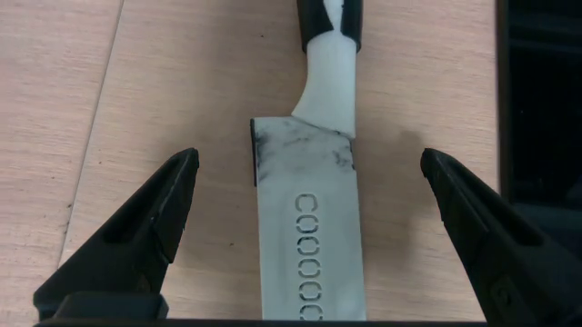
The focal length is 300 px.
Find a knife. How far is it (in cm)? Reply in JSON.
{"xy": [310, 239], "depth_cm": 12.9}
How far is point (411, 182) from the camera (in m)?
0.149
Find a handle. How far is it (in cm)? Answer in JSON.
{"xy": [330, 17], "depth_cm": 14.0}
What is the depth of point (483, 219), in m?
0.089
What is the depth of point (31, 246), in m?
0.136
